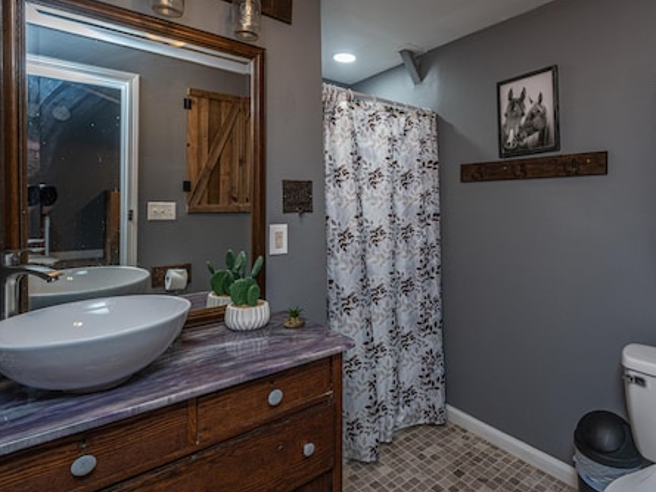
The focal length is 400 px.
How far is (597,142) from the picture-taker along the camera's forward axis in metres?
1.69

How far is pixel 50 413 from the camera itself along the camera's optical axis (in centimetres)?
100

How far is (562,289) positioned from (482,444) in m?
1.03

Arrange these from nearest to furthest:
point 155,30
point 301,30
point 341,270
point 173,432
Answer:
point 173,432
point 155,30
point 301,30
point 341,270

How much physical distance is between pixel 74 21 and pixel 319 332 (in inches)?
50.7

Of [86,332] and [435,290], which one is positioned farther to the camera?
[435,290]

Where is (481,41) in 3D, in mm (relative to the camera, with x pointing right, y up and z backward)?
(883, 1172, -2156)

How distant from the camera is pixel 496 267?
218 centimetres

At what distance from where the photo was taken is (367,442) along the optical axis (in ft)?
7.17

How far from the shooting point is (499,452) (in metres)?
2.17

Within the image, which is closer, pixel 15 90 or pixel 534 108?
pixel 15 90

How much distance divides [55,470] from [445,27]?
2.41 meters

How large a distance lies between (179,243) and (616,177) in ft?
6.11

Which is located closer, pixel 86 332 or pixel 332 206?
pixel 86 332

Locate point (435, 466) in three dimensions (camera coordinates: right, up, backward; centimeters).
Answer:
(57, -114, -210)

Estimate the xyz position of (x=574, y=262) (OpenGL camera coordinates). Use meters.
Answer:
(1.20, -0.08, -1.82)

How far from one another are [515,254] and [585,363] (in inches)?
24.4

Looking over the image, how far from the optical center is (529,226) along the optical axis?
199 cm

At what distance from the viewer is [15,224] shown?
129 centimetres

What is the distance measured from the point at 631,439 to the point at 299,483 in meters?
1.31

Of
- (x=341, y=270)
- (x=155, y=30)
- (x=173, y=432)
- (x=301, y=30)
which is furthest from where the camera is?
(x=341, y=270)

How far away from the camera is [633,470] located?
1460 millimetres

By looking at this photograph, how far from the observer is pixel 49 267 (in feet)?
4.27
